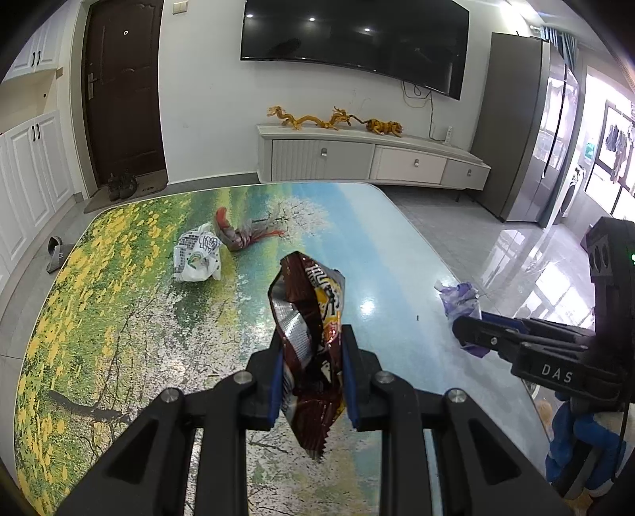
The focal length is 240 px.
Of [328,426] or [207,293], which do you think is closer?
[328,426]

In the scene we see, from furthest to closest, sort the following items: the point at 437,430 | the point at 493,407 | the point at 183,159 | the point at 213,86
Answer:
the point at 183,159 → the point at 213,86 → the point at 493,407 → the point at 437,430

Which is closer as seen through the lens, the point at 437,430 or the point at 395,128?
the point at 437,430

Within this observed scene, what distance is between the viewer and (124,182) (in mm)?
1320

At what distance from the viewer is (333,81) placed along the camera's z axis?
45.10 inches

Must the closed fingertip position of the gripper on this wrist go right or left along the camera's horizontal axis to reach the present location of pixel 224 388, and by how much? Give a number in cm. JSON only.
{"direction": "left", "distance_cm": 3.0}

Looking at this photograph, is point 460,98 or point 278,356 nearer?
point 278,356

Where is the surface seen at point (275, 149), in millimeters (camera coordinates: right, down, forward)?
(-195, -586, 1098)

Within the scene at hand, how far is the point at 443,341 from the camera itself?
21.1cm

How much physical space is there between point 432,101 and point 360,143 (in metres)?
0.847

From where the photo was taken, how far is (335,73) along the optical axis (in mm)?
1111

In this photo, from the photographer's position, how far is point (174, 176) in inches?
50.92

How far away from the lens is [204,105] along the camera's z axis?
1.060 m

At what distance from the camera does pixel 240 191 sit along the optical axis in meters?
0.404

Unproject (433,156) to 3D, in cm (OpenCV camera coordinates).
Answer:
(79.1, -73.9, 136.1)

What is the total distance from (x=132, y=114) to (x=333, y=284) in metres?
2.282

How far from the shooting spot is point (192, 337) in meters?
0.194

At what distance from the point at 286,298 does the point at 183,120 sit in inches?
58.86

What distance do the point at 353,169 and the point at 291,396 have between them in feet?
4.500

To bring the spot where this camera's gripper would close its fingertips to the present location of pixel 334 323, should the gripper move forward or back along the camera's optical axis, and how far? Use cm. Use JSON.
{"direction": "back", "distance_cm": 2.3}

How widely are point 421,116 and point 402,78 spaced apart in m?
0.369

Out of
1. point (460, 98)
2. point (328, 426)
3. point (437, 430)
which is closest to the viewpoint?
point (437, 430)

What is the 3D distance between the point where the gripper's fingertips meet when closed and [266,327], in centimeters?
9.4

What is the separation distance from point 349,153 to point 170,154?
1074 millimetres

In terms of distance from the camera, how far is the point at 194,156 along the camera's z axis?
4.112 feet

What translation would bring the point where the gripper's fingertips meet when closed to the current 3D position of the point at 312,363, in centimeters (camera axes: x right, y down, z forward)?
(0.0, 0.8, -2.7)

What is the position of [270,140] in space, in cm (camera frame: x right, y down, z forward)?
(-21.2, -61.7, 105.8)
